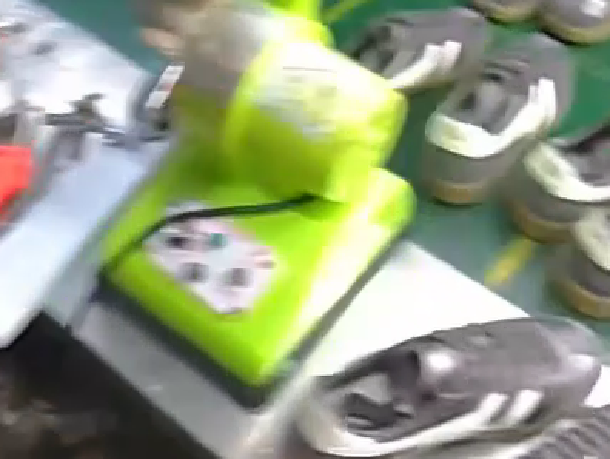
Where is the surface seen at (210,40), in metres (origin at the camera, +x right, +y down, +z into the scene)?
(-0.072, -0.144, 0.646)

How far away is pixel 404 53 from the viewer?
0.89 meters

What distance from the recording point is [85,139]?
81.8 cm

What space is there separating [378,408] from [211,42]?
303mm

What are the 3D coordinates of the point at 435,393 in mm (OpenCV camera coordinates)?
(90, 112, 623)

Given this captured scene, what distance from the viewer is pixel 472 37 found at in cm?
96.7

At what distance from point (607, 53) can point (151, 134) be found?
524 millimetres

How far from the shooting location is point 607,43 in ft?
3.20

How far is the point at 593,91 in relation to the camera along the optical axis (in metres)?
0.98

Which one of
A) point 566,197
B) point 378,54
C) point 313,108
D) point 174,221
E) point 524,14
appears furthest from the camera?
point 524,14

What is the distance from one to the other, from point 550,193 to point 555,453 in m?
0.28

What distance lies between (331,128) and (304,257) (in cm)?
13.1

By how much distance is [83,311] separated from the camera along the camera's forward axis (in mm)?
726

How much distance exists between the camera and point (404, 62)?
2.913 feet

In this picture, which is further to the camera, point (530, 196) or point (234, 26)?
point (530, 196)

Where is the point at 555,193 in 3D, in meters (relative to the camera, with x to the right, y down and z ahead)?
(0.236, -0.036, 0.824)

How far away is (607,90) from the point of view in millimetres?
977

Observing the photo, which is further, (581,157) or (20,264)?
(581,157)

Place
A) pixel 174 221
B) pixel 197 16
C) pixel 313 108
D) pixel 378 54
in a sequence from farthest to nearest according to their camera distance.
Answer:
pixel 378 54, pixel 174 221, pixel 313 108, pixel 197 16

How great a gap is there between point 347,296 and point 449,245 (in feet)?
0.71

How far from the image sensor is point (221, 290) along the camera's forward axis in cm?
68.8

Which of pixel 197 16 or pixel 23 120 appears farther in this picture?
pixel 23 120

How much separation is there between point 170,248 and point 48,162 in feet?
0.59
